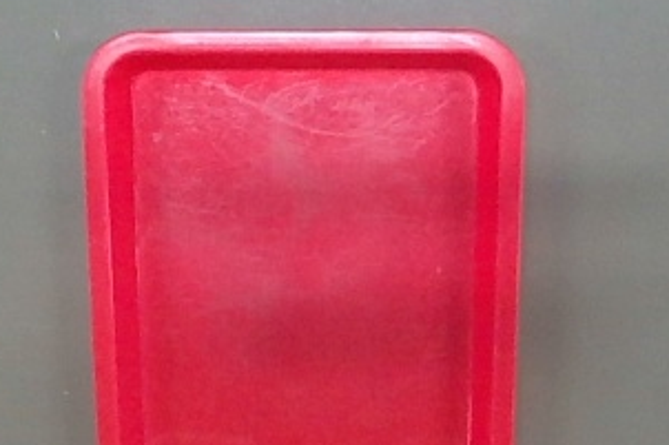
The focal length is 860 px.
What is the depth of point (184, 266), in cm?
56.1
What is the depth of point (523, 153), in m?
0.543
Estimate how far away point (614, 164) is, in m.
0.543
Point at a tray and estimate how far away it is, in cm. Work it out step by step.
Position in the image: (304, 198)
Edges: (91, 291), (517, 291)
Apparent size = 517 − 91 = 426 px
Physical size ≈ 26.6 cm
Distance = focal length × physical size ÷ apparent size = 860 × 26.6 ÷ 426 = 53.7 cm
